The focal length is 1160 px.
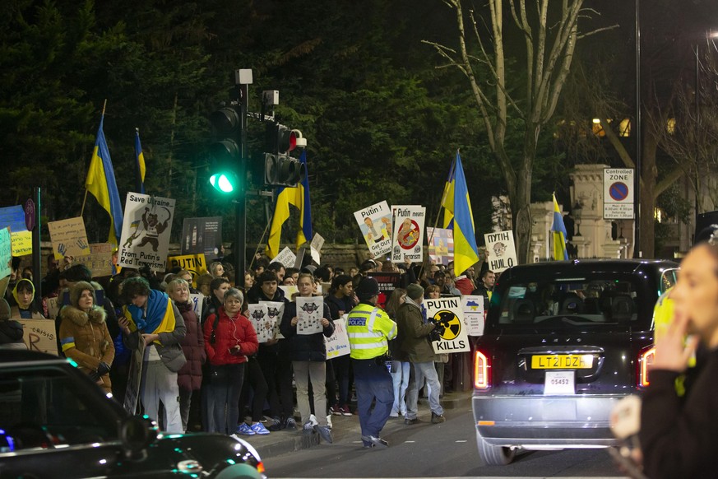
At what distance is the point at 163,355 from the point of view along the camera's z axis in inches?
437

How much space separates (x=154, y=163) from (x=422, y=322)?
20.0 metres

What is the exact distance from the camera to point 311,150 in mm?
38406

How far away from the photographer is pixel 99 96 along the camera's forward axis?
3144 centimetres

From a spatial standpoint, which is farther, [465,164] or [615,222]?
[615,222]

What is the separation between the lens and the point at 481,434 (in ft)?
32.4

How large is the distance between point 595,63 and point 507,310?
1518 inches

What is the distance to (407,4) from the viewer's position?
171 ft

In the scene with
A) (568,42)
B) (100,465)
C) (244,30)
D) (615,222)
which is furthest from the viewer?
(615,222)

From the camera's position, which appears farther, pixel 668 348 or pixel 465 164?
pixel 465 164

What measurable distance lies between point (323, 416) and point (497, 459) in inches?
112

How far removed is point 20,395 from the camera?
18.5 feet

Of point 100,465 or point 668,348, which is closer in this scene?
point 668,348

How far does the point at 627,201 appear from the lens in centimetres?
2638

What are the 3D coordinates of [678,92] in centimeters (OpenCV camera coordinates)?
(1299, -596, 4725)

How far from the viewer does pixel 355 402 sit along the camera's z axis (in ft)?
52.0

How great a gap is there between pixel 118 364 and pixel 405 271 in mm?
11538

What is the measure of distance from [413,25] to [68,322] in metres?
42.1

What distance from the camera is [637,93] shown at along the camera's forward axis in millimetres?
28000

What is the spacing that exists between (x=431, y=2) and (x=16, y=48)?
27982 mm

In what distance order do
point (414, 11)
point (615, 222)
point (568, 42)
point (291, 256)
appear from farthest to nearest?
1. point (615, 222)
2. point (414, 11)
3. point (568, 42)
4. point (291, 256)

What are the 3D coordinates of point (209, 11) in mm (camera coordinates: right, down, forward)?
(-4926, -7483, 38281)

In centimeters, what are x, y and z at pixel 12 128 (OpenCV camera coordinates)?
(-803, -257, 2698)
